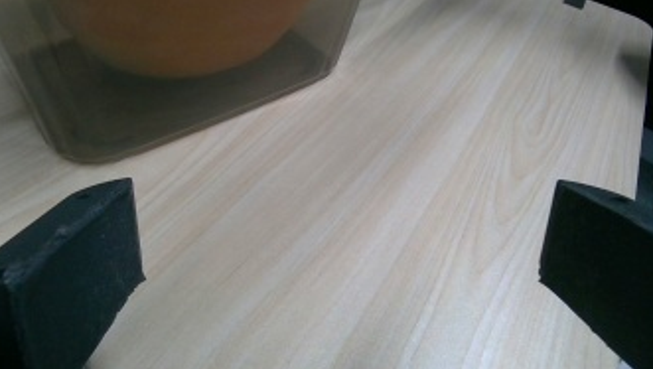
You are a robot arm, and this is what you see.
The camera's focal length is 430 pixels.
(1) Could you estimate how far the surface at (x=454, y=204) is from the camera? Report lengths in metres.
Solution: 0.247m
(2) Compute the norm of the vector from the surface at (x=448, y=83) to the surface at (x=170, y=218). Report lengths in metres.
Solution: 0.226m
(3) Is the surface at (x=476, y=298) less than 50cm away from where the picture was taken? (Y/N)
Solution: Y
